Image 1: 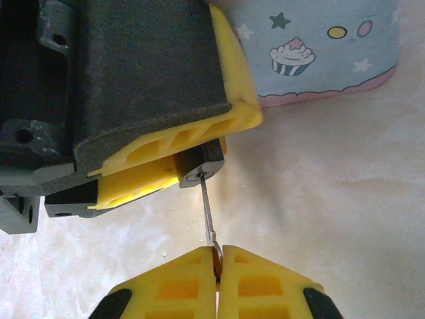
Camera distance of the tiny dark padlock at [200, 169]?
0.093 meters
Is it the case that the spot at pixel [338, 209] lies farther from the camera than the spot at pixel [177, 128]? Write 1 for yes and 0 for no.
1
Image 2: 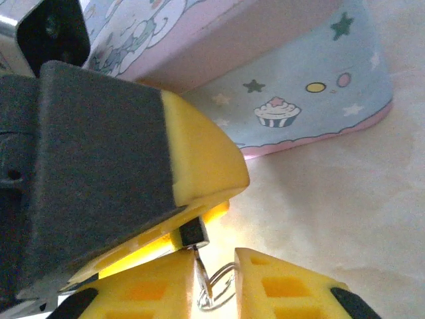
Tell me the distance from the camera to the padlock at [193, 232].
0.090 meters
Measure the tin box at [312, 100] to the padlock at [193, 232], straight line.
0.063 meters
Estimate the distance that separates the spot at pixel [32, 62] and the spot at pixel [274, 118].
0.100 meters
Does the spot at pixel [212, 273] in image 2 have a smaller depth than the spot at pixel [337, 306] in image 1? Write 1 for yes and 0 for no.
0
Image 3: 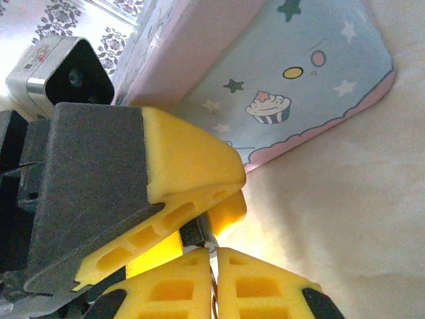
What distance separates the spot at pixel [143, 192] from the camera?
0.070 meters
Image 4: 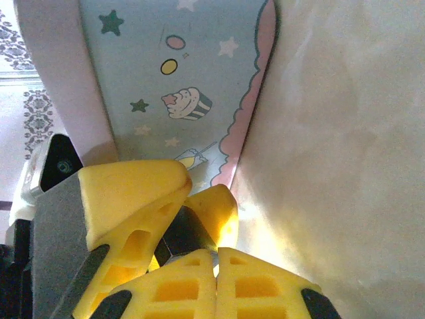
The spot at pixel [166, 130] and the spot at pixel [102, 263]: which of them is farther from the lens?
the spot at pixel [166, 130]
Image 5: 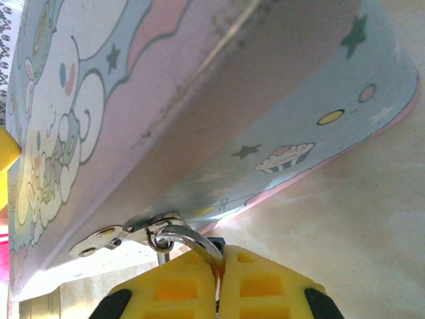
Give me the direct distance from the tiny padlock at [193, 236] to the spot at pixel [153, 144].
0.042 meters
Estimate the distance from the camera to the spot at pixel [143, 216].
0.074 meters
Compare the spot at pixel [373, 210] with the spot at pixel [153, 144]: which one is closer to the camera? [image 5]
the spot at pixel [153, 144]
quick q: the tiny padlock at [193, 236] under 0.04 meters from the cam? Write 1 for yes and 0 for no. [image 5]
0
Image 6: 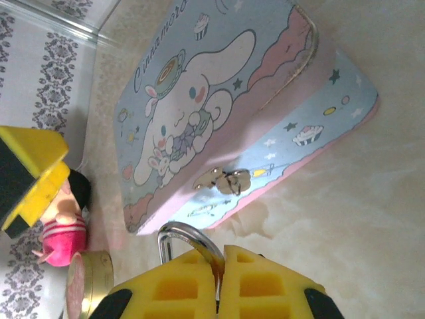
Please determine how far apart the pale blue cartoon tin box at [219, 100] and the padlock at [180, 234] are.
0.074 meters
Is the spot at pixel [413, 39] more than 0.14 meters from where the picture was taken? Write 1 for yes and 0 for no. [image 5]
0
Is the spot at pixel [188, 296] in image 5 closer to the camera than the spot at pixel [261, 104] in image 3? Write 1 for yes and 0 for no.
1
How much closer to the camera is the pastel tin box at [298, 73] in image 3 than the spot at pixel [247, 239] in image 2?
0.038 meters
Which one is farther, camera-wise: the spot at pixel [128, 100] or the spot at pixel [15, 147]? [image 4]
the spot at pixel [15, 147]
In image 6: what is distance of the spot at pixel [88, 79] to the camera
0.690 meters
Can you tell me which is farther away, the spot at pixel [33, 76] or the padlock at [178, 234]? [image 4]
the spot at pixel [33, 76]
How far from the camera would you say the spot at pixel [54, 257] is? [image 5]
0.081 meters
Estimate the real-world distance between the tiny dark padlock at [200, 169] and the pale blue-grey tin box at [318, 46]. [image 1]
0.064 meters
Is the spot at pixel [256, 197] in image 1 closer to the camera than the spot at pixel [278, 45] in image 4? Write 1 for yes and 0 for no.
0
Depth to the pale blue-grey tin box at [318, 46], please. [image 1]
0.098 meters
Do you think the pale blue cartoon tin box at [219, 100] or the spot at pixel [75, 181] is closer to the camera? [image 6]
the pale blue cartoon tin box at [219, 100]
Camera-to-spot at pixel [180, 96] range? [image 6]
0.160 meters
